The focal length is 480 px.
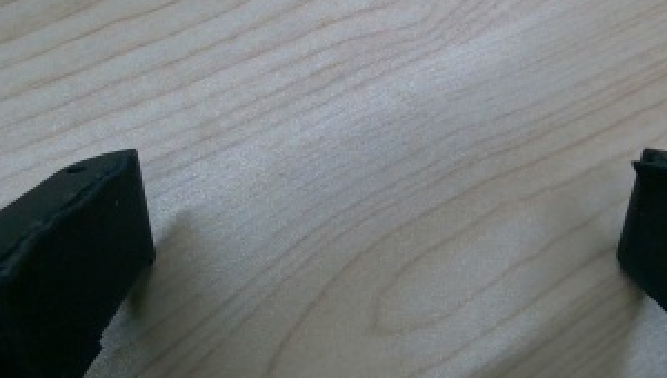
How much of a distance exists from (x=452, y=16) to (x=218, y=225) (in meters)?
0.075

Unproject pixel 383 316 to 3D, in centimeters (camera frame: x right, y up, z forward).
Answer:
(1.0, -2.5, 9.3)

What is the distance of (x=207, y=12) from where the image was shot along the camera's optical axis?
0.119 metres

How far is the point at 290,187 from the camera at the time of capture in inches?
4.04

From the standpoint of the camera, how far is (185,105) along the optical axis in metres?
0.110

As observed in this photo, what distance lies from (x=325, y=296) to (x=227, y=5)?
2.96 inches

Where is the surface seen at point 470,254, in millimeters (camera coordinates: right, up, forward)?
(28, -13, 97)

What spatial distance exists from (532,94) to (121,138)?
93mm

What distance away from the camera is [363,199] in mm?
101

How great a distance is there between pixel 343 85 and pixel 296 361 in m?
0.060

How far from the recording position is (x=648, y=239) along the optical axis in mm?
78

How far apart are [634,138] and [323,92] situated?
0.071 meters

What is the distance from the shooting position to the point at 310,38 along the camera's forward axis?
116 mm

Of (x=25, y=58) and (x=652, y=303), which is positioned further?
(x=25, y=58)

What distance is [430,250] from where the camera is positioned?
0.319ft

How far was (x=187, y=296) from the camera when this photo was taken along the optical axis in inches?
3.74

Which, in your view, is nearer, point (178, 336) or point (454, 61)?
point (178, 336)

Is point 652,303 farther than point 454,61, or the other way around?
point 454,61

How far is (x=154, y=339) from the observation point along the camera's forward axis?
0.303ft

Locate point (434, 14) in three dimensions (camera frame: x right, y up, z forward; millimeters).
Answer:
(25, 43, 118)
